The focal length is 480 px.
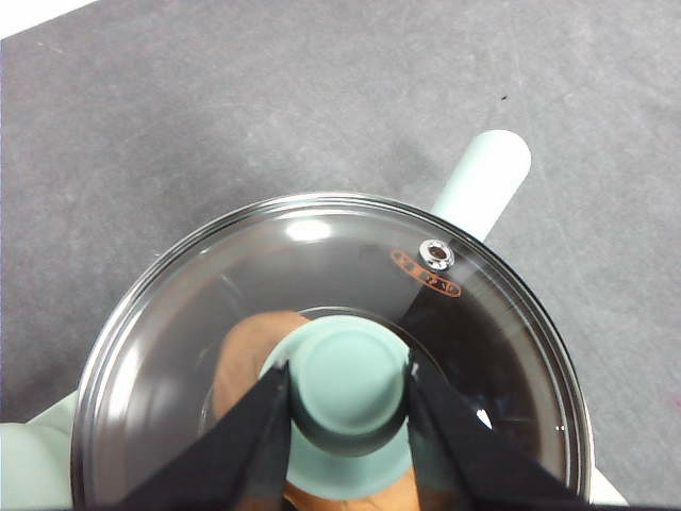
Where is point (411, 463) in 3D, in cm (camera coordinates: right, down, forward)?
(1.7, 5.5, 12.8)

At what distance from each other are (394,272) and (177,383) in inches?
3.39

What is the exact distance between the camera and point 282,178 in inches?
14.15

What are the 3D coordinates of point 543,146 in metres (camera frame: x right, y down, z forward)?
(0.157, -0.089, 0.392)

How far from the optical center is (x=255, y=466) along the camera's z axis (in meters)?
0.09

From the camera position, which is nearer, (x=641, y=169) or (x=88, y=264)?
(x=88, y=264)

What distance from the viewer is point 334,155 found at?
14.64 inches

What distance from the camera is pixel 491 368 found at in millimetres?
172

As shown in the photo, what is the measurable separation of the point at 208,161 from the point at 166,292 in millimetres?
218

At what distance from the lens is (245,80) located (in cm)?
39.6

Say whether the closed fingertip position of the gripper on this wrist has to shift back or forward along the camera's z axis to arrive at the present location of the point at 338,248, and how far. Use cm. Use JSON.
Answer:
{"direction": "forward", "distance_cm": 5.8}

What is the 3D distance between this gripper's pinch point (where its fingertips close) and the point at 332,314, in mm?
62

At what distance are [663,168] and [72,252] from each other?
447 millimetres

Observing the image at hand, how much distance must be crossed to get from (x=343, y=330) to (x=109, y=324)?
0.08m

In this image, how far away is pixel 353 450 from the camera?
11.0 cm

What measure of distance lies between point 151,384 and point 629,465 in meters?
0.28

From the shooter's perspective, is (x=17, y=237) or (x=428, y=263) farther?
(x=17, y=237)

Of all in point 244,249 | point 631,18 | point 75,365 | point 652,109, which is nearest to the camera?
point 244,249

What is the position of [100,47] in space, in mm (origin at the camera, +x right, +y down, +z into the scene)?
(-204, -172, 399)

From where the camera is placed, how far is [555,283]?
34.0cm

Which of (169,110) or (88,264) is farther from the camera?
(169,110)

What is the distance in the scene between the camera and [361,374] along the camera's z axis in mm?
114

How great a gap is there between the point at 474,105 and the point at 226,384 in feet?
1.07

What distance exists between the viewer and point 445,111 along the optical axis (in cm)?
40.0

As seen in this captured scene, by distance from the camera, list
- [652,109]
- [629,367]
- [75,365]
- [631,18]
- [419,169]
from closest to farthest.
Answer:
[75,365], [629,367], [419,169], [652,109], [631,18]

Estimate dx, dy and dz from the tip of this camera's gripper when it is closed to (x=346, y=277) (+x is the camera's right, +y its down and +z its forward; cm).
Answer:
(-0.2, -2.2, 6.1)

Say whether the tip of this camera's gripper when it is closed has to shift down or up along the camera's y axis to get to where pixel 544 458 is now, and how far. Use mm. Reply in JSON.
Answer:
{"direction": "down", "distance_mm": 36}
